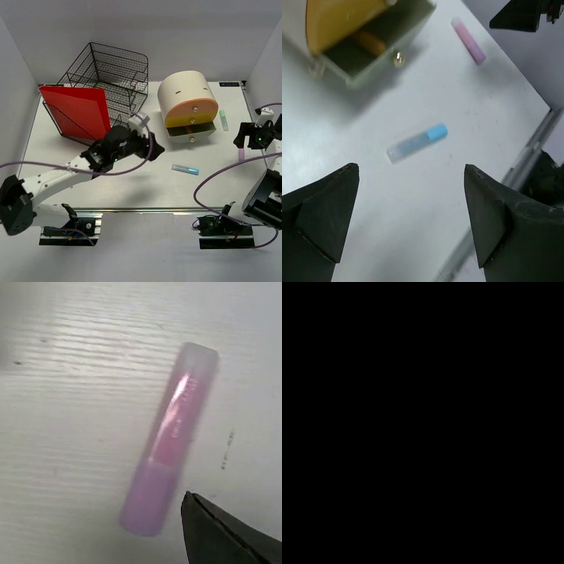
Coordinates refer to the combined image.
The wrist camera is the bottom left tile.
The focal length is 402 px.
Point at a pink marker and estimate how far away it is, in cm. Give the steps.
Position in the image: (165, 440)
Edge pixels: (137, 533), (201, 347)
Apparent span = √((201 − 137)² + (533 − 347)²) = 197 px
Actual span ≈ 12.0 cm
Depth = focal length × actual span ÷ apparent span = 402 × 12.0 ÷ 197 = 24.5 cm
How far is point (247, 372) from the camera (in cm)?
24.0
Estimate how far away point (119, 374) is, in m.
0.250
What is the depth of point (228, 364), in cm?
24.0
